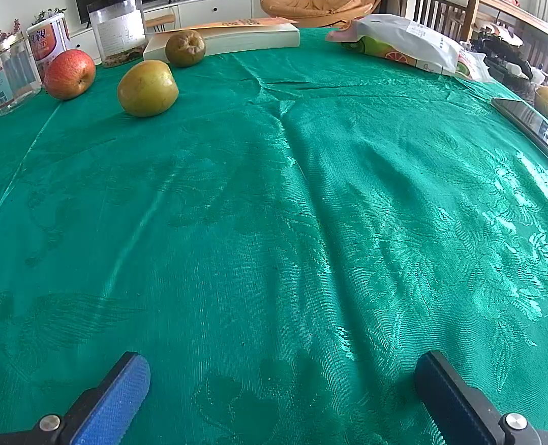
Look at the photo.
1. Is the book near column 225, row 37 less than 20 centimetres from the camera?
no
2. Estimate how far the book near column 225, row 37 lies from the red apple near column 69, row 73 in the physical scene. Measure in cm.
That's roughly 20.1 centimetres.
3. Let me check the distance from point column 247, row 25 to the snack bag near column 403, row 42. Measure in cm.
Around 20.6 centimetres, point to point.
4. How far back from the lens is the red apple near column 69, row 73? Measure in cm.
I'd estimate 28.7 centimetres.
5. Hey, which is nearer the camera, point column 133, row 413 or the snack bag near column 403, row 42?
Point column 133, row 413 is closer to the camera.
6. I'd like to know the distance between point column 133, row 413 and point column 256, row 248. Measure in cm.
9.0 centimetres or so.
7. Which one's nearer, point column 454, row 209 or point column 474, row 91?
Going with point column 454, row 209.
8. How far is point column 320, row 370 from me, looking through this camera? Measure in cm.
The camera is 10.6 centimetres from point column 320, row 370.
